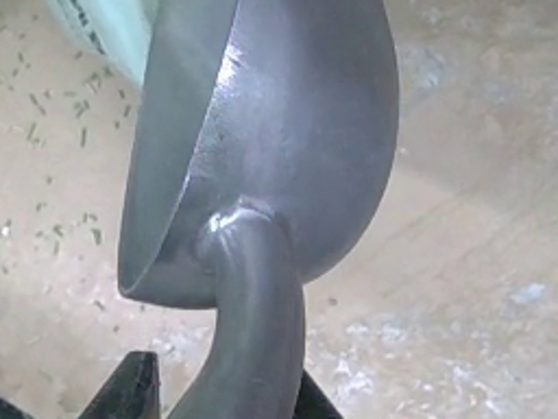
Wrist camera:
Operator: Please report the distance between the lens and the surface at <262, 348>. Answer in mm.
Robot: 115 millimeters
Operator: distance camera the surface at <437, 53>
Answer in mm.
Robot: 438 millimeters
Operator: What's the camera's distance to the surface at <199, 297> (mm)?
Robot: 150 millimeters
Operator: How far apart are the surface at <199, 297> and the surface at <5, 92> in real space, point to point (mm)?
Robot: 390 millimeters
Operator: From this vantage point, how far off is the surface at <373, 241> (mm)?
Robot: 452 millimeters
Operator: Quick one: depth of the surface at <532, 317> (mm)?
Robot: 434 millimeters
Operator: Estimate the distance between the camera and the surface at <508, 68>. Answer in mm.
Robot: 430 millimeters
